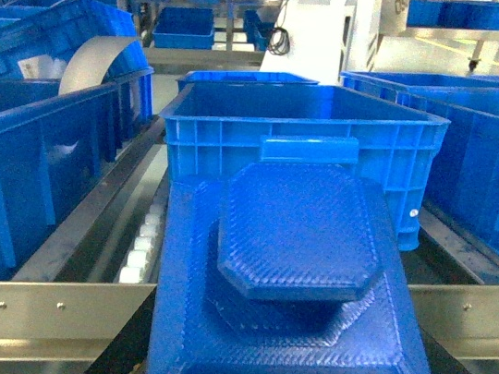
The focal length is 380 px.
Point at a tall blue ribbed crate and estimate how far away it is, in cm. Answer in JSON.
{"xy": [386, 142], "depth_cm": 40.4}
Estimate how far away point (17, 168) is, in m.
0.40
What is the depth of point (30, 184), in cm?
43.0
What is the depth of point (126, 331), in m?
0.07
